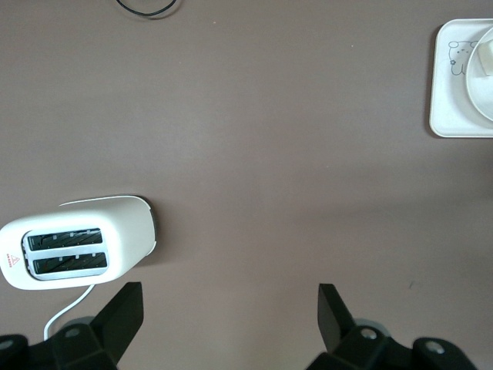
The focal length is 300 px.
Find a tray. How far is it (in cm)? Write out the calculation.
Position in the image: (454, 101)
Opposite edges: (461, 19), (461, 136)
Span in pixels = 136 − 19 = 117 px
True span ≈ 22.2 cm
Depth = focal length × true span ÷ span in pixels = 300 × 22.2 ÷ 117 = 56.9 cm
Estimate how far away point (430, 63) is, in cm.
58.2
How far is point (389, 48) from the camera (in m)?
0.581
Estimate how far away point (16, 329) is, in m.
0.681
